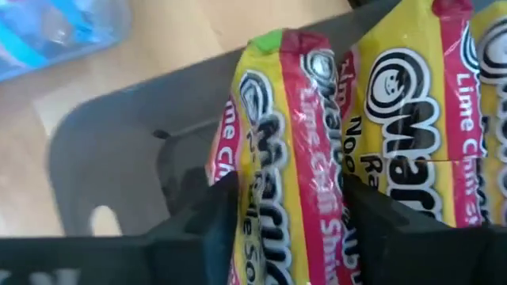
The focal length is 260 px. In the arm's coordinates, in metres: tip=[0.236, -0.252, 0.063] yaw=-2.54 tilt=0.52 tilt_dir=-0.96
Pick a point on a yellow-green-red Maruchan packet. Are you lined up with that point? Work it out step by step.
Yellow-green-red Maruchan packet: pixel (277, 143)
Going straight down, the gripper lands at: (277, 184)
Offset right in the picture ≈ -0.003 m
Offset up in the picture ≈ 0.012 m
Picture right, in the arm's axes = (cos(yaw), sin(yaw)) = (cos(-2.54), sin(-2.54)) = (-0.824, -0.566)
Picture up, in the arm's axes = (-sin(yaw), cos(yaw)) = (0.566, -0.824)
Move = offset right × picture right + offset up × picture up = -0.003 × (-0.824, -0.566) + 0.012 × (0.566, -0.824) = (0.009, -0.008) m
New position = tip + move = (0.236, -0.252) + (0.009, -0.008) = (0.245, -0.260) m
Distance to move = √(0.009² + (-0.008)²) = 0.012 m
Lined up (within 0.02 m)? 0.012 < 0.02, so yes
